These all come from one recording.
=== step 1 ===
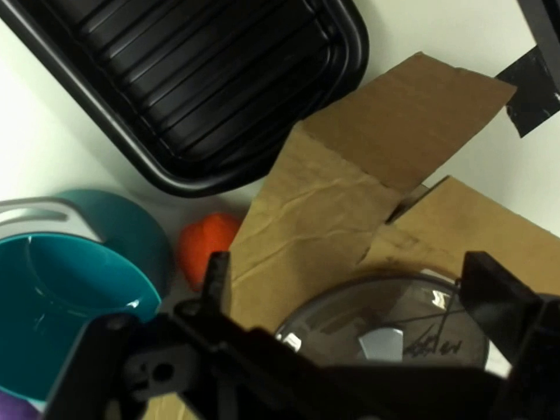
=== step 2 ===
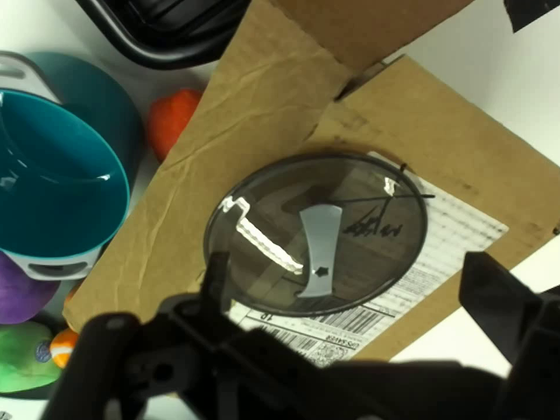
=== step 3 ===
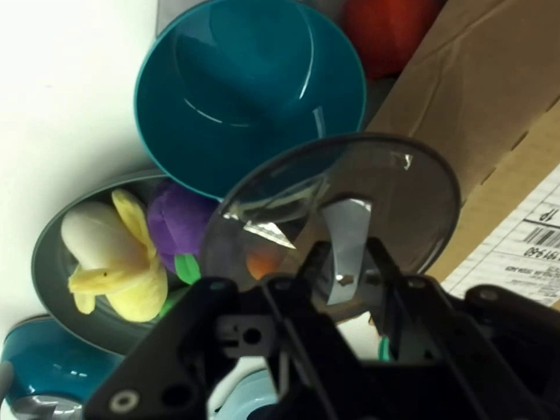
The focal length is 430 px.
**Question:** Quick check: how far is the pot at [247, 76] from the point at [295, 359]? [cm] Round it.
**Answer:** Best guess: 22 cm.

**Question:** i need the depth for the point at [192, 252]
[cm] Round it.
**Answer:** Its depth is about 28 cm.

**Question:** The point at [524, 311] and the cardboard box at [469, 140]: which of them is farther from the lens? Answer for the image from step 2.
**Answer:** The cardboard box at [469, 140] is more distant.

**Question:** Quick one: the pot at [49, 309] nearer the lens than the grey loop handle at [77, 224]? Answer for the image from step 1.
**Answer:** Nope.

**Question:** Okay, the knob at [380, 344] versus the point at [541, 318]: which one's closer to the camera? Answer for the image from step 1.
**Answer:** The point at [541, 318], I think.

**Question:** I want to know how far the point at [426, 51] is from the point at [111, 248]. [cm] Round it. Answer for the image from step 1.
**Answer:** It's about 22 cm.

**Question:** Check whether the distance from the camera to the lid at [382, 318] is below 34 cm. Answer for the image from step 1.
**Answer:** Yep.

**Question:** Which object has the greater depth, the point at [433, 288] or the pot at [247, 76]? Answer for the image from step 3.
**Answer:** Probably the pot at [247, 76].

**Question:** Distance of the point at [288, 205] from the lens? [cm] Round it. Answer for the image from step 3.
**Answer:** The point at [288, 205] sits about 16 cm away.

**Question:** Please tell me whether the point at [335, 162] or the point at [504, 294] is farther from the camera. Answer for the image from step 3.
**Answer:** That would be the point at [335, 162].

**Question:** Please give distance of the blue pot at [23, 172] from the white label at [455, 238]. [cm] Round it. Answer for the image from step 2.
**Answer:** Approximately 29 cm.

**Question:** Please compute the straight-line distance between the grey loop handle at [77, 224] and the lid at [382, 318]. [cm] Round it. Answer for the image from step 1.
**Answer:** About 15 cm apart.

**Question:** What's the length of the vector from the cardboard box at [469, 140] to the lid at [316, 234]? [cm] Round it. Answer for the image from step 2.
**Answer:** approx 8 cm

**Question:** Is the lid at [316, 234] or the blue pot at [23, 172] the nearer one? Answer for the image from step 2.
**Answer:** The lid.

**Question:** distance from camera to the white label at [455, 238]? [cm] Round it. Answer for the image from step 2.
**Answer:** Close to 23 cm.

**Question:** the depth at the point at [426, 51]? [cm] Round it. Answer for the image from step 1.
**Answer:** 27 cm.

